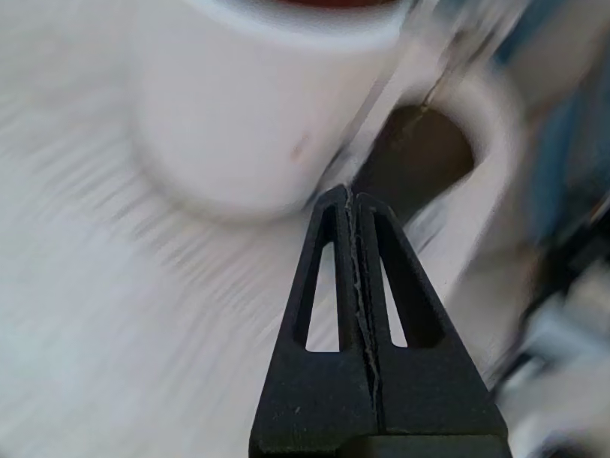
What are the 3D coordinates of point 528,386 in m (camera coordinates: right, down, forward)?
(0.235, 0.165, 0.516)

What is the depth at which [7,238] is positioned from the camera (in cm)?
41.5

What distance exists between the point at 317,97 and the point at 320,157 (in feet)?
0.268

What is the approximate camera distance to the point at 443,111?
0.352 meters

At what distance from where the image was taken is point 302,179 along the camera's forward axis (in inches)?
16.02

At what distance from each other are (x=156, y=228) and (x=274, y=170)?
0.141 metres

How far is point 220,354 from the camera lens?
1.366 feet

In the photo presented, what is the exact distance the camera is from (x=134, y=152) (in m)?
0.478

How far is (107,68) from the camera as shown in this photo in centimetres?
51.2

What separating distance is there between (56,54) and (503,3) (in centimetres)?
44.2

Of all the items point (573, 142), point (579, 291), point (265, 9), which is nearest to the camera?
point (265, 9)

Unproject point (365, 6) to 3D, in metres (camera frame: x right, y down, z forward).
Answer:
(0.033, -0.122, 0.268)

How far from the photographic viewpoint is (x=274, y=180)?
0.396 metres

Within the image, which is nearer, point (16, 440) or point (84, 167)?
point (16, 440)

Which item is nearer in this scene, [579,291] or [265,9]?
[265,9]

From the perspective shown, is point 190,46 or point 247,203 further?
point 247,203

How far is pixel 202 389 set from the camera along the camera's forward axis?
0.401 m

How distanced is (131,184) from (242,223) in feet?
0.364

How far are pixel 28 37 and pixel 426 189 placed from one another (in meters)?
0.436

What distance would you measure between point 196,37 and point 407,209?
20.3 cm

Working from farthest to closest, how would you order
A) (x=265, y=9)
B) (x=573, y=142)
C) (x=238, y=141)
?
(x=573, y=142)
(x=238, y=141)
(x=265, y=9)

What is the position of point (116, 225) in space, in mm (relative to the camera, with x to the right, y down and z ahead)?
(-171, -3, 444)

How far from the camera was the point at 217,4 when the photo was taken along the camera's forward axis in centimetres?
25.3
